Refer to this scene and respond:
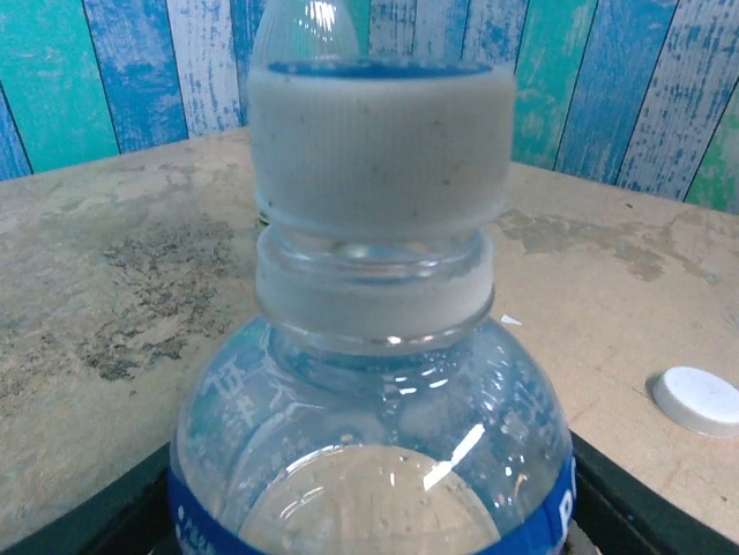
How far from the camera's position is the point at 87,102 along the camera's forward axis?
0.483m

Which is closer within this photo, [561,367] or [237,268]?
[561,367]

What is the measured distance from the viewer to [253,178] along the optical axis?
0.477 meters

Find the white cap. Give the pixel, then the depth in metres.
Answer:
(699, 399), 0.226 metres

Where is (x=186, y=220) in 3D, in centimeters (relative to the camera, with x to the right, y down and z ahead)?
(-15.8, -4.9, 38.4)

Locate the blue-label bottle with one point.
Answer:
(370, 461)

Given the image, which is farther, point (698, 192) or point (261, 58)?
point (698, 192)

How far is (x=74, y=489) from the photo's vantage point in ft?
0.578

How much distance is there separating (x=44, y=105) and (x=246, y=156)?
0.204 m

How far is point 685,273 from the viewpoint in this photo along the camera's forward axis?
1.184ft

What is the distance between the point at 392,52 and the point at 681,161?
42.8 cm

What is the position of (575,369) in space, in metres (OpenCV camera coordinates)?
(0.116, 0.052, 0.255)

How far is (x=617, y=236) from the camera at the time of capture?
16.28 inches

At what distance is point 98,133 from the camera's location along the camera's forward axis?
50.3 centimetres

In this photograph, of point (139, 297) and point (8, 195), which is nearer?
point (139, 297)

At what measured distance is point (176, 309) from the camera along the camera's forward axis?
278 mm

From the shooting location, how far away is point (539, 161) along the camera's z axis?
631mm

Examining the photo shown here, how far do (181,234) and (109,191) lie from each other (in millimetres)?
125

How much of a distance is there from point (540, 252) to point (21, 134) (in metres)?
0.509
